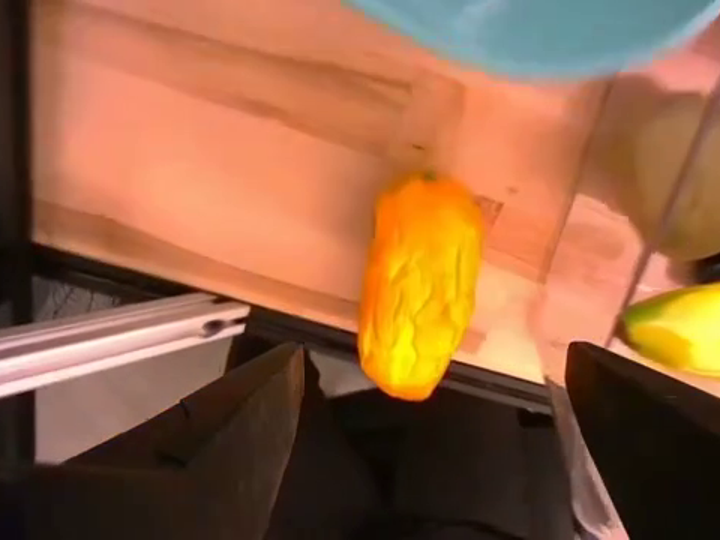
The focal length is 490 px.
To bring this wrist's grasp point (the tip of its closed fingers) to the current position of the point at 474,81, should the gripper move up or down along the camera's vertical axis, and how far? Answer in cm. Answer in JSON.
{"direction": "up", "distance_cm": 10.2}

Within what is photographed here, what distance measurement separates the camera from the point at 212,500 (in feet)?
0.215

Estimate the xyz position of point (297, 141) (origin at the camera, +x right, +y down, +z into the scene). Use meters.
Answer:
(-0.029, -0.060, 0.229)

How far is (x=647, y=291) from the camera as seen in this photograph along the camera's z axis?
0.258 meters

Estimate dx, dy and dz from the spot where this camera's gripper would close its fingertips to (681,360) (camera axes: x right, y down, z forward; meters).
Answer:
(0.088, 0.010, 0.043)

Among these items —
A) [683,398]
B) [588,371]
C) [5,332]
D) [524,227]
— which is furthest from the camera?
[524,227]

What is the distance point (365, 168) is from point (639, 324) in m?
0.137

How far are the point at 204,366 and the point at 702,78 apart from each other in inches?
11.63

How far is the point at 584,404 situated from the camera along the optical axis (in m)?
0.095

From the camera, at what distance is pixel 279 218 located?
0.249m

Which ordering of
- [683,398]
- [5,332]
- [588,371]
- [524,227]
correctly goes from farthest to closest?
[524,227], [5,332], [588,371], [683,398]

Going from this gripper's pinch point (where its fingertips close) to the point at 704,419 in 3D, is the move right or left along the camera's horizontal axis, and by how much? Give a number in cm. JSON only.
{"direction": "right", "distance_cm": 3.2}

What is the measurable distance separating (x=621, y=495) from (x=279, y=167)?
19.7 cm

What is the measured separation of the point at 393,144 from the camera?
22.6cm

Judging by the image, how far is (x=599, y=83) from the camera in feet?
0.674

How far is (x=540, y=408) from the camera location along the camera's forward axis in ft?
0.964

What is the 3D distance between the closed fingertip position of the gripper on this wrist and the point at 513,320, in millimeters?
179

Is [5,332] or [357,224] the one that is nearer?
[5,332]

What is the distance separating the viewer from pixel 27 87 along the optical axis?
22.6 centimetres

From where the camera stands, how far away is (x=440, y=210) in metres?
0.200

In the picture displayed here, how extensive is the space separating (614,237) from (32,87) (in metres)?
0.286

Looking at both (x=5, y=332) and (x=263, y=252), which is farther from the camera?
(x=263, y=252)

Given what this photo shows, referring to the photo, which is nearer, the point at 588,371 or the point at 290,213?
the point at 588,371

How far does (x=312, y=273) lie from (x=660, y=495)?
0.208 m

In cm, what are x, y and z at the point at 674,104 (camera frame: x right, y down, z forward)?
(12.8, -6.7, 18.8)

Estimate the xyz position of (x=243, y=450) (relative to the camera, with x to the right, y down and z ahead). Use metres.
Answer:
(-0.018, 0.028, 0.075)

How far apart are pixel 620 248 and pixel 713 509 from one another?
8.20 inches
